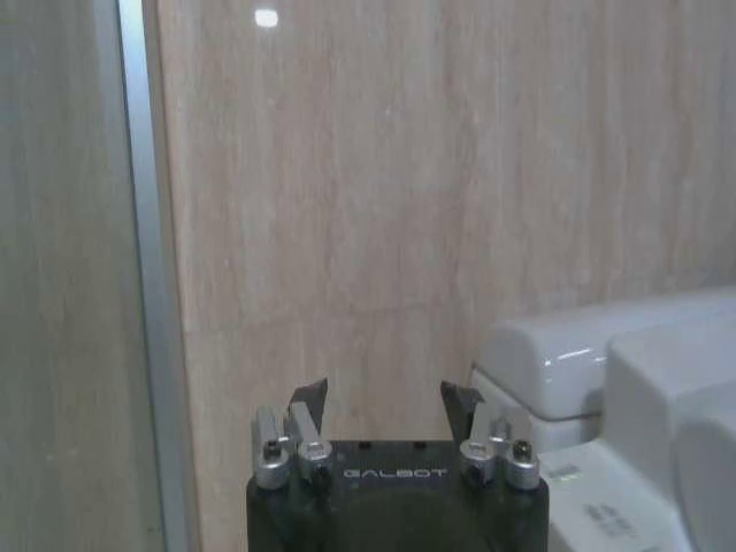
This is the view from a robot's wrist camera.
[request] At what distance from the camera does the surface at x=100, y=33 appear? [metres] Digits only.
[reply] 0.369
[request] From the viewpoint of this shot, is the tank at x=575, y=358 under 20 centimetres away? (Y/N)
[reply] N
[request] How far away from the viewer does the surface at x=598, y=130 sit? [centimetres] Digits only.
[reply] 54.6
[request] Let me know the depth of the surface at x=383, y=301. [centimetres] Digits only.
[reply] 48.0
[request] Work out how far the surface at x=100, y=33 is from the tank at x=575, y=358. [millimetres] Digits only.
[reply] 539
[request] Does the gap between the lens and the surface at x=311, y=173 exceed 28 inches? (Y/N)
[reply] N
